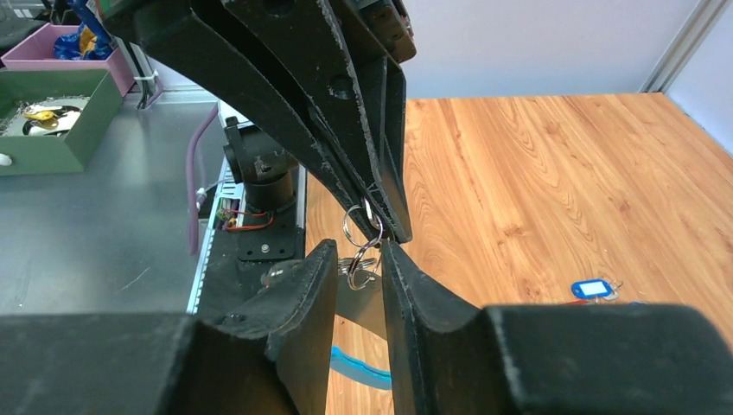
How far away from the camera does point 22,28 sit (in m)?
1.033

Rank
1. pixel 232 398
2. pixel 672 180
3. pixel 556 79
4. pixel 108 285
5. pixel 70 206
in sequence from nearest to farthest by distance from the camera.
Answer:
1. pixel 232 398
2. pixel 108 285
3. pixel 70 206
4. pixel 672 180
5. pixel 556 79

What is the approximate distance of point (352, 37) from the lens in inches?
5.14

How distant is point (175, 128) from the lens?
0.635m

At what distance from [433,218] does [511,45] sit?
406 mm

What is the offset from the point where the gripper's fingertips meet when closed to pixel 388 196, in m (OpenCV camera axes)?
(0.016, -0.022, 0.002)

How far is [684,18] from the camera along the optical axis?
0.677 m

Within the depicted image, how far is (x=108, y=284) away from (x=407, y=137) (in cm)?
47.6

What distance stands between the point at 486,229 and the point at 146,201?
1.569 ft

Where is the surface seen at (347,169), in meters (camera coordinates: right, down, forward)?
(-0.006, -0.014, 0.141)

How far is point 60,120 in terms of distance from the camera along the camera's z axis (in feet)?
2.032

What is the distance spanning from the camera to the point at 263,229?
489mm

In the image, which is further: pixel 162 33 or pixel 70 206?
pixel 70 206

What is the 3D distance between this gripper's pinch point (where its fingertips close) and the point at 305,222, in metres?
0.369

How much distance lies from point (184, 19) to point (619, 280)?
53.5 centimetres

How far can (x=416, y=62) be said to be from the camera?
702mm

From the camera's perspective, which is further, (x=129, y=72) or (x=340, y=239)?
(x=129, y=72)

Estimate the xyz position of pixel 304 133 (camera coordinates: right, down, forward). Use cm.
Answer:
(-2.1, -2.5, 13.1)

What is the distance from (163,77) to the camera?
0.693 meters

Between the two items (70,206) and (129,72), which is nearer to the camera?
(70,206)

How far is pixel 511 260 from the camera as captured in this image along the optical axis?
47.4 centimetres

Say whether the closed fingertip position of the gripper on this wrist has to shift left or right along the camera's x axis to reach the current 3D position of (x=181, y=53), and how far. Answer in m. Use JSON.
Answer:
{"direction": "left", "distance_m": 0.043}

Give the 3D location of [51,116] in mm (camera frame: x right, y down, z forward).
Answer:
(-523, -150, 616)

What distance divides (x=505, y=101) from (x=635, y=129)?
23.1 cm

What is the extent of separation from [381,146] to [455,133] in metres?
0.523

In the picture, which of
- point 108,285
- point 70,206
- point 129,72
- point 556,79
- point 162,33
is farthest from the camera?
point 556,79

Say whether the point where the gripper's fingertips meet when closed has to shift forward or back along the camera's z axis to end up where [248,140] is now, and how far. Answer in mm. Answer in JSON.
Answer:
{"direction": "forward", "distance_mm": 256}
